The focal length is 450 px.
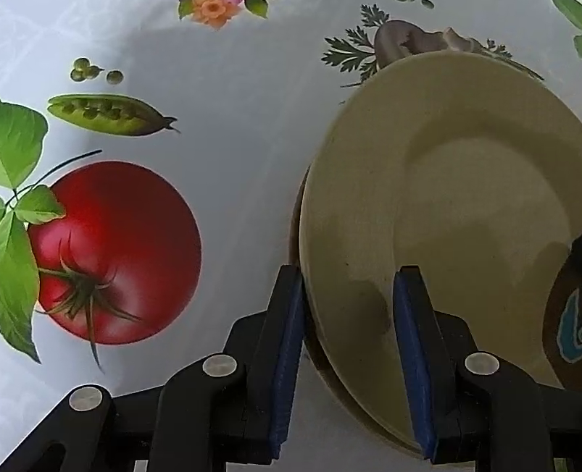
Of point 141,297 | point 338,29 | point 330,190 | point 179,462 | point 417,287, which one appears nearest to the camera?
point 179,462

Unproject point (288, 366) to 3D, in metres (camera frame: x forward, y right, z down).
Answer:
(0.090, -0.001, 0.027)

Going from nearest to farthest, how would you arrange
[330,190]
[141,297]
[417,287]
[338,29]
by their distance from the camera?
[417,287] < [330,190] < [141,297] < [338,29]

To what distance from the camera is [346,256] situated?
0.414 feet

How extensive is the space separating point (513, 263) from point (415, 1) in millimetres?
150

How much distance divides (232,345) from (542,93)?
0.155 metres

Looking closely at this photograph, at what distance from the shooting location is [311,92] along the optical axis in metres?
0.182

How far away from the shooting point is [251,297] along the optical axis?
0.156m

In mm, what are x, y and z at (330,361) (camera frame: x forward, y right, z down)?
(119, 10, 35)

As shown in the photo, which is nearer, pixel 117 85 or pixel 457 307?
pixel 457 307

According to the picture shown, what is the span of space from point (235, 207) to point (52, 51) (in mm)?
111

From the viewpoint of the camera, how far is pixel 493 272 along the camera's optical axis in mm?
149

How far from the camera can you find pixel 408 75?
14.2cm

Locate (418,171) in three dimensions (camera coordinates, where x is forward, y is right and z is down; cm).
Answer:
(14.6, 4.3, -2.2)

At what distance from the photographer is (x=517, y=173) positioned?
15.9 cm

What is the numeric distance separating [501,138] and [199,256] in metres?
0.123

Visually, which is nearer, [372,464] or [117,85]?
[372,464]

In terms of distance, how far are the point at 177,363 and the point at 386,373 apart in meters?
0.070

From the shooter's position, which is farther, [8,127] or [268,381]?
[8,127]

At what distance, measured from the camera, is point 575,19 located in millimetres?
237

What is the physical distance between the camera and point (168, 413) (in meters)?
0.071

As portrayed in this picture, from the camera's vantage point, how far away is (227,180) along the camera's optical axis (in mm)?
166
